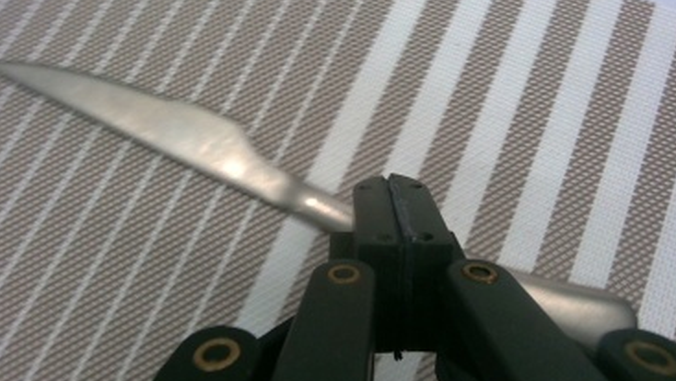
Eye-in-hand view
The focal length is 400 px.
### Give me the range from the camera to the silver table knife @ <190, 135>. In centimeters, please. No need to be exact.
14 cm

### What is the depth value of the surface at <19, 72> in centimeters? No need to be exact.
15 cm

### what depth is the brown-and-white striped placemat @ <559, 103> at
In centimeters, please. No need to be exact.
14 cm

